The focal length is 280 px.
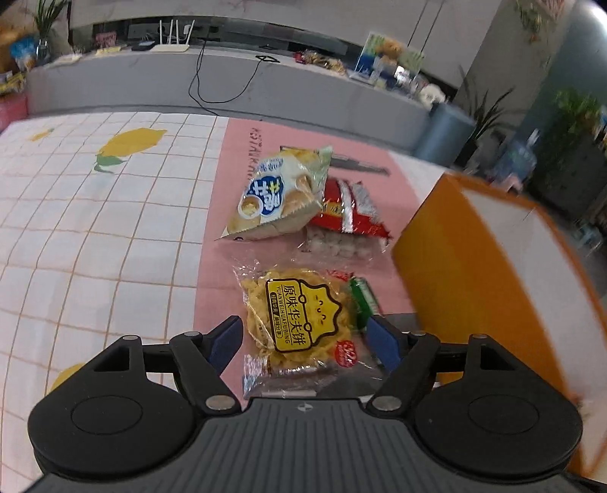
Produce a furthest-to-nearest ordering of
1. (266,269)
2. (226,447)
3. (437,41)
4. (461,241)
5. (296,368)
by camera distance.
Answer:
(437,41)
(266,269)
(461,241)
(296,368)
(226,447)

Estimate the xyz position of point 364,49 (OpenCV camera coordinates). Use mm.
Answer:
(337, -1144, 1264)

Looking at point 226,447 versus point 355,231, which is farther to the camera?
point 355,231

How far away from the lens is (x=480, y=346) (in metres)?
0.079

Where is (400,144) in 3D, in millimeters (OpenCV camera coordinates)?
(557, -638, 1509)

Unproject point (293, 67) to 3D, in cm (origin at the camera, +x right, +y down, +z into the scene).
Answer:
(-5.0, -87.7, 113.2)

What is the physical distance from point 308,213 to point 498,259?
14.7cm

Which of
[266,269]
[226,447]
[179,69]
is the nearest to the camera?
[226,447]

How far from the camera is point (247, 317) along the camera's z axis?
0.205 m

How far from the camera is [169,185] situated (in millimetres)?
284

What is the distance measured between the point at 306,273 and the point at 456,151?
5.006 ft

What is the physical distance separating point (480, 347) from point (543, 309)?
33.4 centimetres

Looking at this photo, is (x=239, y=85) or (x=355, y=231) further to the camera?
(x=239, y=85)

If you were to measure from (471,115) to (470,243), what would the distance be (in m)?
1.871

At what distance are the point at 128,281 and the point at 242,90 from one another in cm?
129.0

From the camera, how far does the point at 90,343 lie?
0.159m

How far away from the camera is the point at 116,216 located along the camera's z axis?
0.775 feet

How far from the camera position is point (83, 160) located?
0.891 feet

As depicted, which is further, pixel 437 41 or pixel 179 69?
pixel 437 41

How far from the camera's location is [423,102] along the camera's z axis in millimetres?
1343

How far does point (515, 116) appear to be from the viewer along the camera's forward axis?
155.8cm

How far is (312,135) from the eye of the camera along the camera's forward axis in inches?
17.37

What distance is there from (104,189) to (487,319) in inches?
15.03
